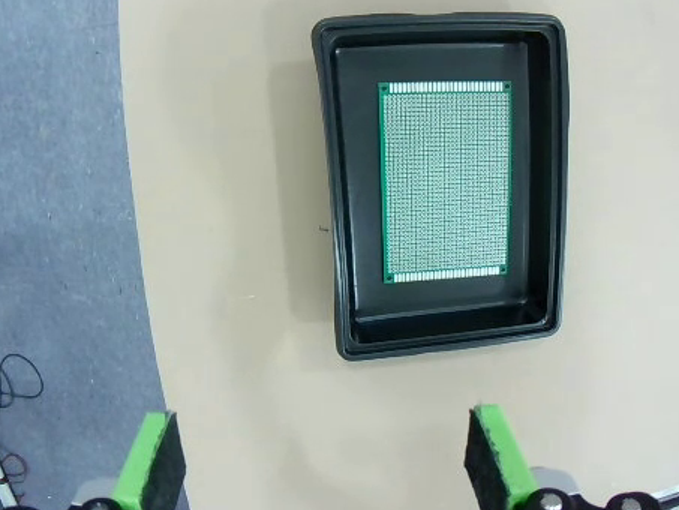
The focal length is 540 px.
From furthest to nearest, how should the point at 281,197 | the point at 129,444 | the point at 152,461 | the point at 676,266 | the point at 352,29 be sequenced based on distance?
the point at 129,444, the point at 676,266, the point at 281,197, the point at 352,29, the point at 152,461

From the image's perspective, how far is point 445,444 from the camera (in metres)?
0.376

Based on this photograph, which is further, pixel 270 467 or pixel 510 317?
pixel 270 467

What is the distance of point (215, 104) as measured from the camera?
0.960 ft

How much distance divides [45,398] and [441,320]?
55.00 inches

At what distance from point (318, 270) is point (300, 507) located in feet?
0.642

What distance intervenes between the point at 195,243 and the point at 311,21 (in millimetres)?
146

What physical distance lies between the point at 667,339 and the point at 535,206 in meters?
0.175

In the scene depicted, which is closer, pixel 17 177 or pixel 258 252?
pixel 258 252

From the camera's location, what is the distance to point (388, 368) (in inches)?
13.84

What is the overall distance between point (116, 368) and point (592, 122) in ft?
4.298

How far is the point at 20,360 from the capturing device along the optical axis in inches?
51.07

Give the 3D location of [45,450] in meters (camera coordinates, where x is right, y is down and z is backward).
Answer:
(-0.890, 0.598, -1.400)

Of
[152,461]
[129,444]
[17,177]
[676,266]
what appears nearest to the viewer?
[152,461]

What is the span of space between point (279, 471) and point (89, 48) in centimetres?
106.0

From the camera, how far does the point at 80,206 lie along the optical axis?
1173mm

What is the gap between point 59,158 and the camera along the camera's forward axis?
113.4cm

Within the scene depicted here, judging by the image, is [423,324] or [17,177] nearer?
[423,324]

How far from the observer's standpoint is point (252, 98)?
29.3 cm

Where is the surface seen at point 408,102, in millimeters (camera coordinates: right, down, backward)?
(39, -86, -298)

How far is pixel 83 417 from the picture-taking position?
1.364 m

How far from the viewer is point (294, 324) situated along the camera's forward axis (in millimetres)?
338

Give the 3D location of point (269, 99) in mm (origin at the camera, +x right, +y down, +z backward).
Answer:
(-39, -87, -294)
